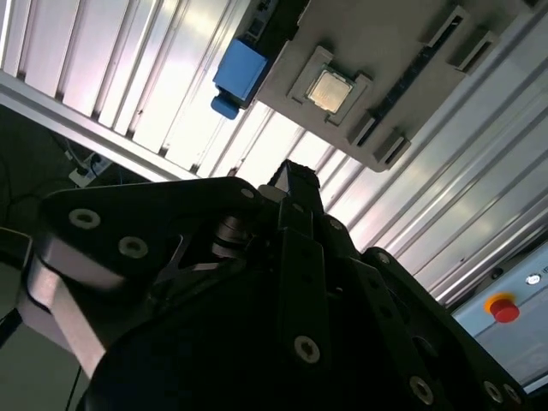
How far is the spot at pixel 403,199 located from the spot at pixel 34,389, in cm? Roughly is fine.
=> About 167 centimetres.
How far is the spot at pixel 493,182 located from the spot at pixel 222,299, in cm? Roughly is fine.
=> About 41 centimetres.
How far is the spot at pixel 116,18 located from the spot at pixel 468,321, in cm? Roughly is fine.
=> About 54 centimetres.
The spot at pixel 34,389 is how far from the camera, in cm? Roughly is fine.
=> Depth: 137 centimetres.
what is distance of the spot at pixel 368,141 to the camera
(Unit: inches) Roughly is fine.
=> 14 inches or so.
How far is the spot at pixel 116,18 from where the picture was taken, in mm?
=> Estimated at 317 millimetres.
